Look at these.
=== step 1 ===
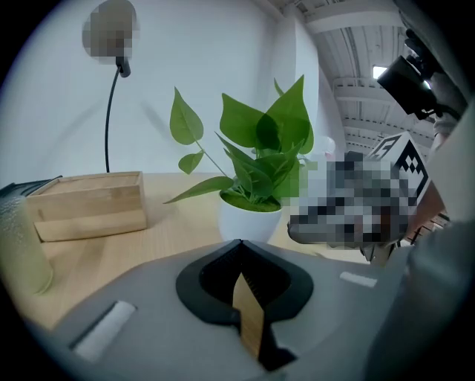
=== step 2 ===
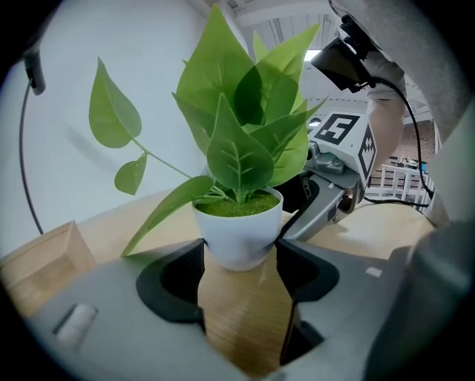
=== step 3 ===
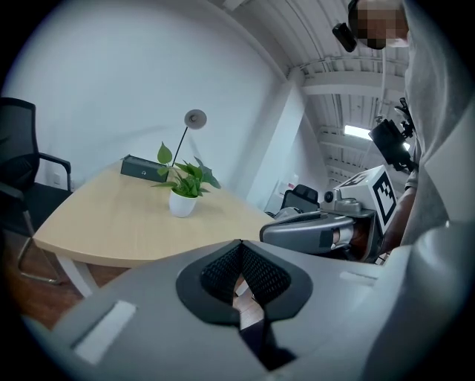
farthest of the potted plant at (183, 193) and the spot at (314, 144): the spot at (314, 144)
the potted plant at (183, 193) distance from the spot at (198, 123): 22 inches
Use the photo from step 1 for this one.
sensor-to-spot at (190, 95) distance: 19 inches
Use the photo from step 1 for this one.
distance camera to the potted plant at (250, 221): 5 inches
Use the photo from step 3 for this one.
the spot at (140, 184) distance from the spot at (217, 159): 36 inches
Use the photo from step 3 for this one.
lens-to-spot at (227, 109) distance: 42 inches
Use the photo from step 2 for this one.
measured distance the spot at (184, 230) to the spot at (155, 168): 18 inches
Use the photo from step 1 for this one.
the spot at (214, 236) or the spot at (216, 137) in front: the spot at (214, 236)
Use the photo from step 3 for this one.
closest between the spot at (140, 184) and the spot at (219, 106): the spot at (140, 184)
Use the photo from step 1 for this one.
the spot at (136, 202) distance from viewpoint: 5 inches
